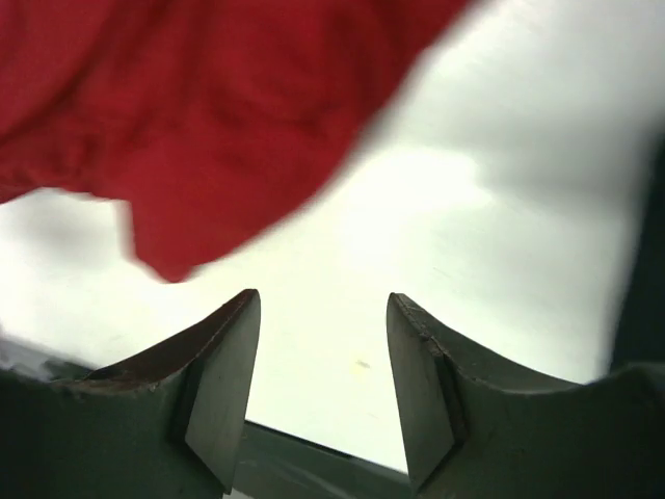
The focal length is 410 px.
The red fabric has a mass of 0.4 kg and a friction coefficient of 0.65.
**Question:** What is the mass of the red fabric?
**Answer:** 0.4 kg

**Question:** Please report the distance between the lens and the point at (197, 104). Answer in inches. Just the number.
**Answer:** 9.2

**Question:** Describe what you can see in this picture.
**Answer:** A blurry piece of red fabric lies on a shiny white surface with dark edges, with two dark gripper fingers in the foreground.

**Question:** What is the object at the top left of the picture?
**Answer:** A red cloth.

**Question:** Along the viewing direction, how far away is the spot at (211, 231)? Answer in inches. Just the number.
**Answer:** 10.9

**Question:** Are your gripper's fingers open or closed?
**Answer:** Your gripper's fingers are open, with a gap between them.

